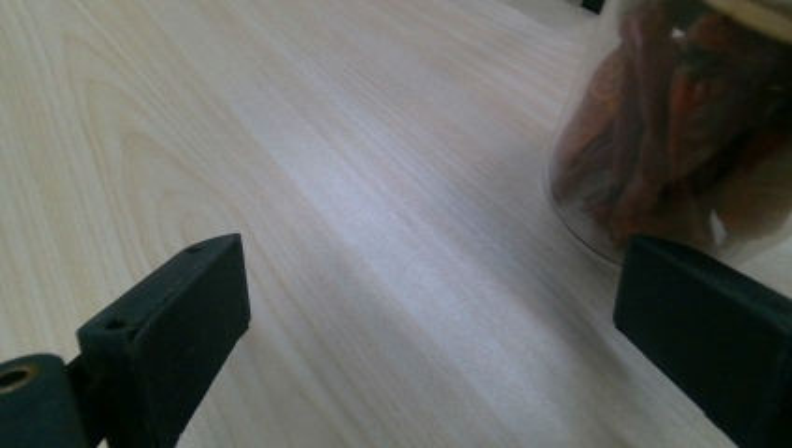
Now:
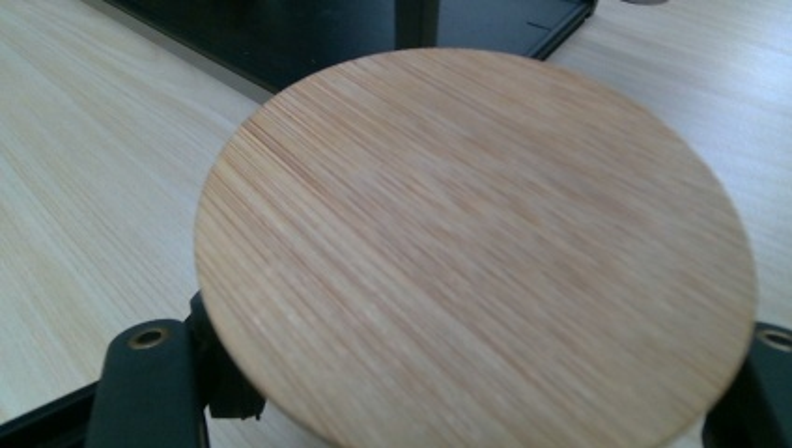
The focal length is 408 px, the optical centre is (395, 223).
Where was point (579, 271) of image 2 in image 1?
out of view
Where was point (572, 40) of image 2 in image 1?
out of view
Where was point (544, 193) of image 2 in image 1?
out of view
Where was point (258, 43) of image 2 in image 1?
out of view
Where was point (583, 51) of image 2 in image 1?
out of view
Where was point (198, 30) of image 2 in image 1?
out of view
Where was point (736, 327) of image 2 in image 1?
out of view
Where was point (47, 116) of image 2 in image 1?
out of view
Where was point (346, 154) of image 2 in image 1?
out of view
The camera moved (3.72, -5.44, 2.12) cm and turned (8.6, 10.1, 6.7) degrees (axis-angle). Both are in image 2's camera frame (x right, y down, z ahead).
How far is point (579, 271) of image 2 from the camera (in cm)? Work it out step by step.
Same point in image 1: out of view, so can't triangulate
Depth by eye ≈ 6.2 cm
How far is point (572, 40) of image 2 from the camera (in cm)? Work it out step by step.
Same point in image 1: out of view, so can't triangulate
Depth by eye ≈ 25.2 cm
